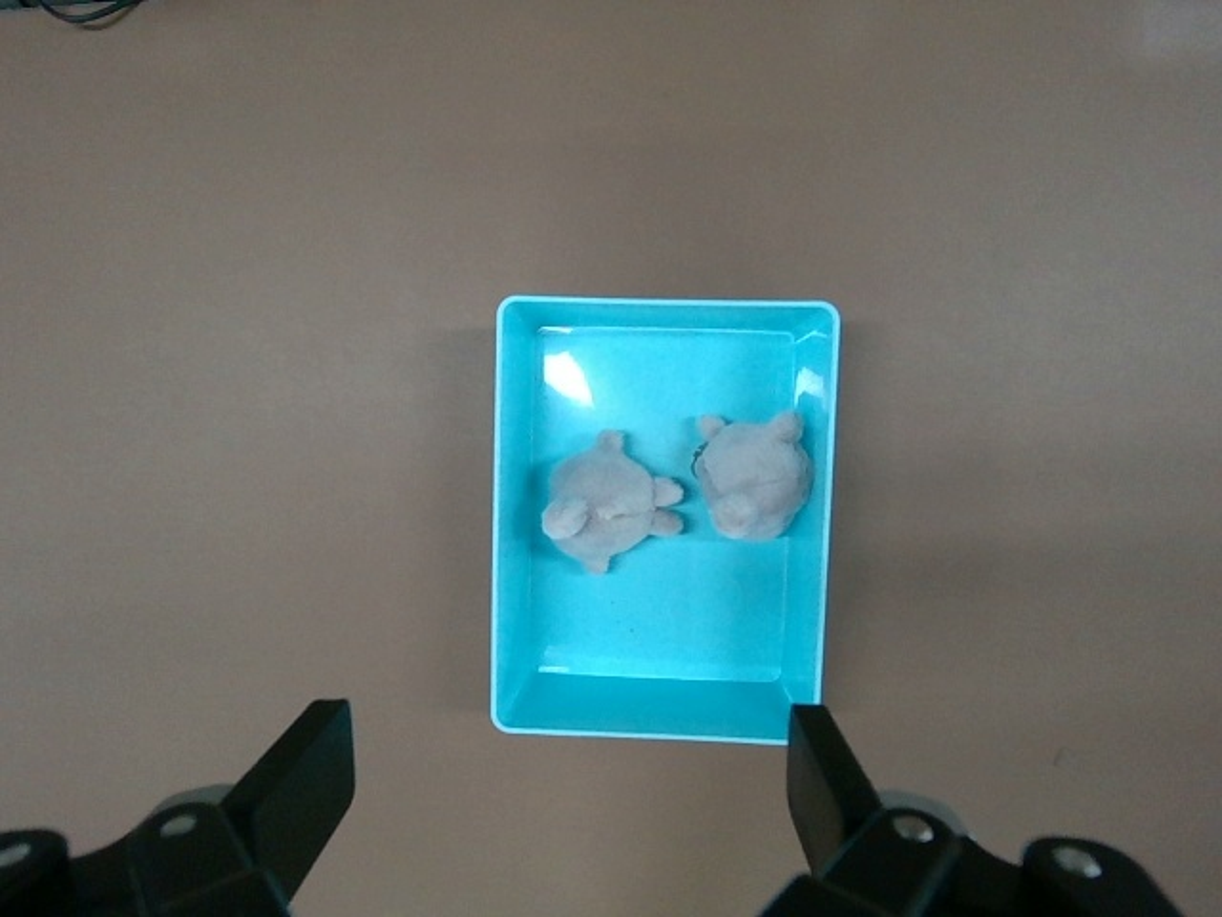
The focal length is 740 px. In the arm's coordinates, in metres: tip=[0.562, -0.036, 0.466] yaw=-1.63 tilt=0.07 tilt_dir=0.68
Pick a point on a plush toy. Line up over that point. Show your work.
Plush toy: at (600, 514)
Spot straight below the gripper: (630, 526)
Gap right in the picture ~ -0.022 m
Gap up in the picture ~ 0.011 m
Picture right, in the arm's axes = (cos(yaw), sin(yaw)) = (cos(-1.63), sin(-1.63)) = (-0.059, -0.998)
Picture up, in the arm's axes = (-sin(yaw), cos(yaw)) = (0.998, -0.059)
Move = gap right * picture right + gap up * picture up = -0.022 * (-0.059, -0.998) + 0.011 * (0.998, -0.059) = (0.012, 0.021) m
Target = tip + move = (0.562, -0.036) + (0.012, 0.021) = (0.574, -0.015) m
Length of the move = sqrt(0.012**2 + 0.021**2) = 0.024 m
Lined up to begin with (within 0.02 m)? 0.024 >= 0.02, so no
